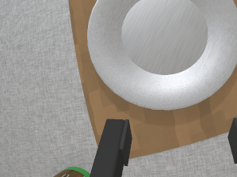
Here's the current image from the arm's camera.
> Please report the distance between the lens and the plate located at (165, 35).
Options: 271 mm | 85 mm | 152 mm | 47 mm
271 mm
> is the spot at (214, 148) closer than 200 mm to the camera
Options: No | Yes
No
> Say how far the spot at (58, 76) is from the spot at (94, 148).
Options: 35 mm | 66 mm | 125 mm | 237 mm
125 mm
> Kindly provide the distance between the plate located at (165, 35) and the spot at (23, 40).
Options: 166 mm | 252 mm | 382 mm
252 mm
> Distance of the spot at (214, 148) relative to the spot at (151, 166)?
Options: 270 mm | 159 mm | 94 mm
94 mm
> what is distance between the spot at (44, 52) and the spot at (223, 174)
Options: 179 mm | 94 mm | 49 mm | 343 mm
343 mm
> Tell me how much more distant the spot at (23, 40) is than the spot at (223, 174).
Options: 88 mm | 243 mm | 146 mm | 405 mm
88 mm
